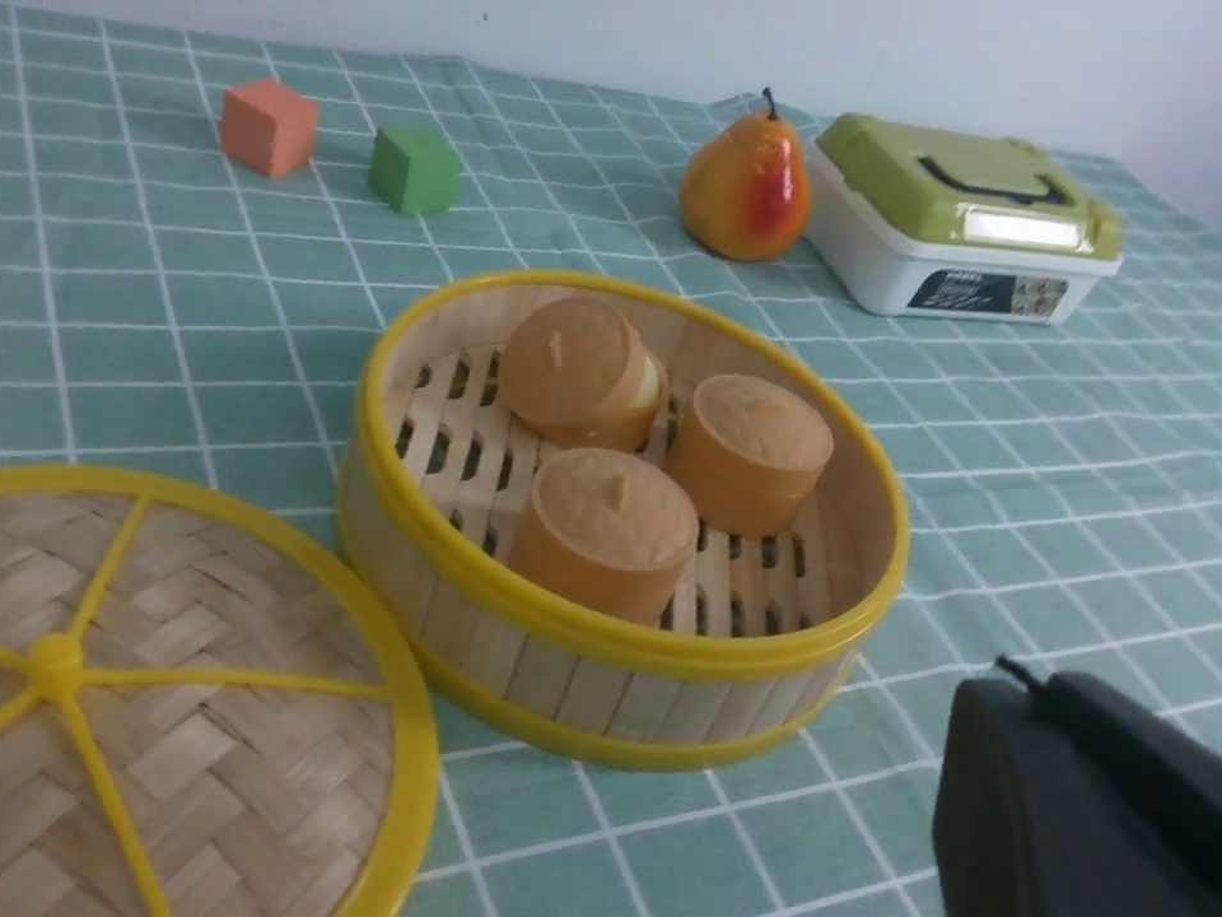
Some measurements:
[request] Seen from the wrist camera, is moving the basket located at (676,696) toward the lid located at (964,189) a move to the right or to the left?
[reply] Right
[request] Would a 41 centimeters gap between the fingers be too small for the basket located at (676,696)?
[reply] No
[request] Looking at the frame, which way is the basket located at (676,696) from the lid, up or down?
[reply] Down
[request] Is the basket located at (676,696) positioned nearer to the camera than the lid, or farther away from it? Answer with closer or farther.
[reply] Closer
